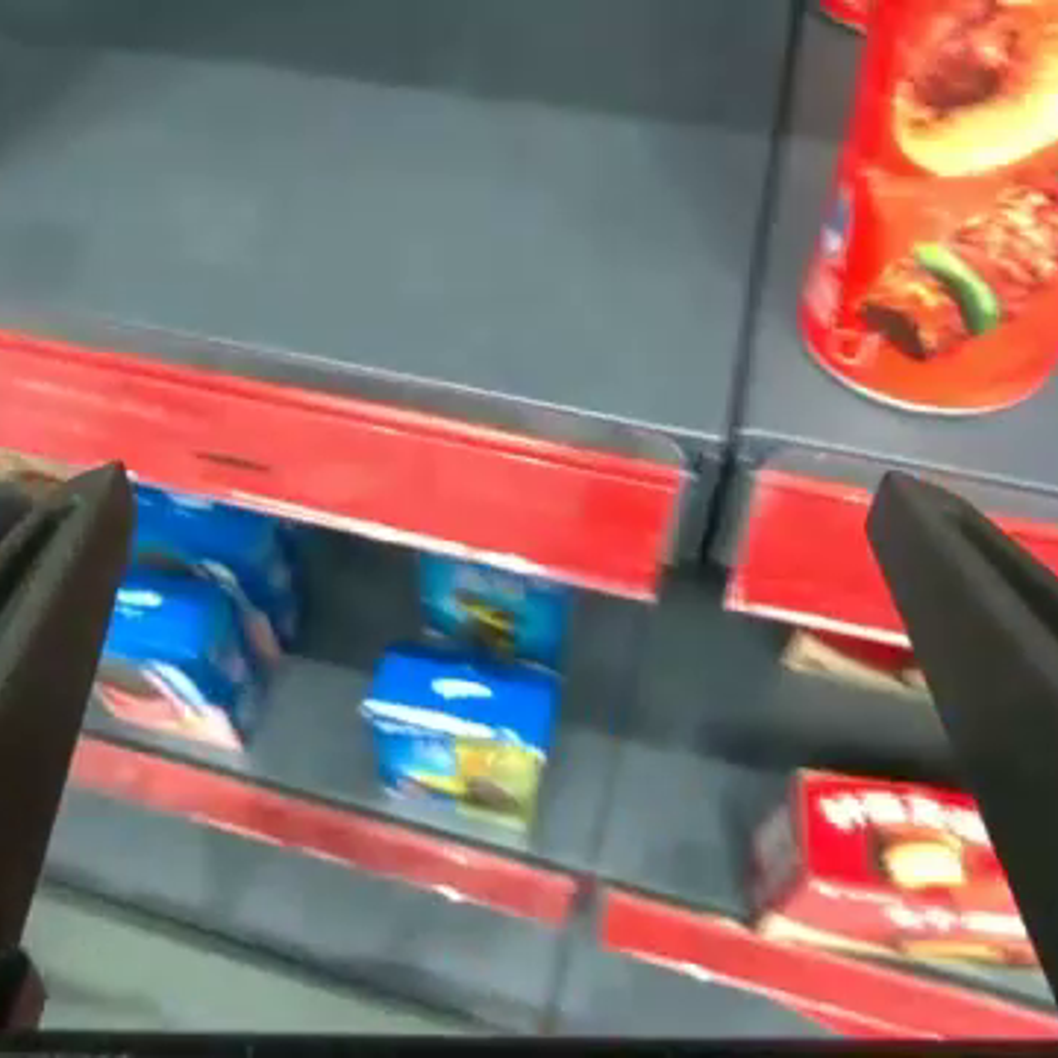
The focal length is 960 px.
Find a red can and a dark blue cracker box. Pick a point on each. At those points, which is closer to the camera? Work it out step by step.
Red can: pixel (1047, 107), depth ≈ 18.8 cm
Dark blue cracker box: pixel (459, 709), depth ≈ 51.0 cm
Depths: 18.8 < 51.0
Answer: red can
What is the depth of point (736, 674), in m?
0.643
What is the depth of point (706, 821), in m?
0.589
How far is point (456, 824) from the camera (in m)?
0.587
